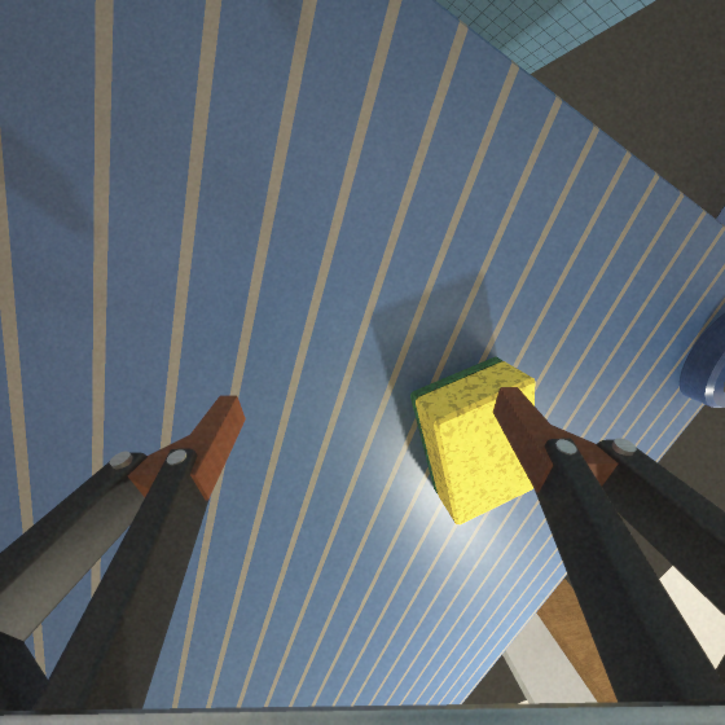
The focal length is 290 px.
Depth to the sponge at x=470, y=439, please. Its depth is about 0.156 m.
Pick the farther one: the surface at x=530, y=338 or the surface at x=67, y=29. The surface at x=530, y=338 is more distant.
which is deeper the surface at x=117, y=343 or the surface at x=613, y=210 The surface at x=613, y=210.
